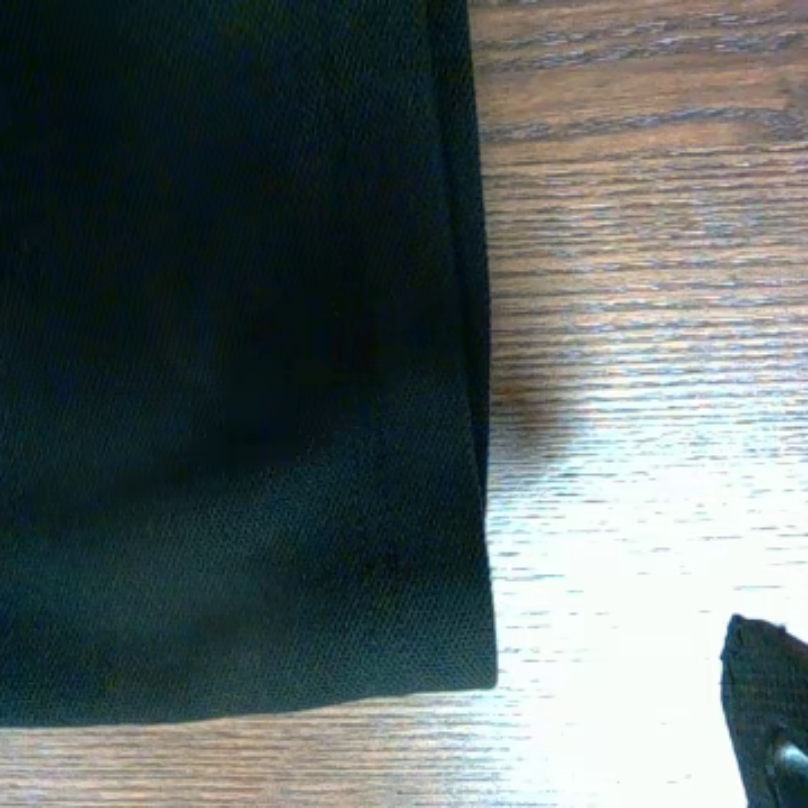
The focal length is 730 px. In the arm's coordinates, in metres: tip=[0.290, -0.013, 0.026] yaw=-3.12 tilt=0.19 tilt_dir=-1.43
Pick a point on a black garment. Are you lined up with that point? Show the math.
Black garment: pixel (50, 256)
Where the gripper would land: (329, 564)
Gap right in the picture ~ -0.046 m
Gap up in the picture ~ 0.051 m
Picture right, in the arm's axes = (cos(yaw), sin(yaw)) = (cos(-3.12), sin(-3.12)) = (-1.000, -0.022)
Picture up, in the arm's axes = (-sin(yaw), cos(yaw)) = (0.022, -1.000)
Move = gap right * picture right + gap up * picture up = -0.046 * (-1.000, -0.022) + 0.051 * (0.022, -1.000) = (0.047, -0.050) m
Target = tip + move = (0.290, -0.013) + (0.047, -0.050) = (0.337, -0.063) m
Length of the move = sqrt(0.047**2 + (-0.050)**2) = 0.069 m
Lined up (within 0.02 m)? 0.069 >= 0.02, so no
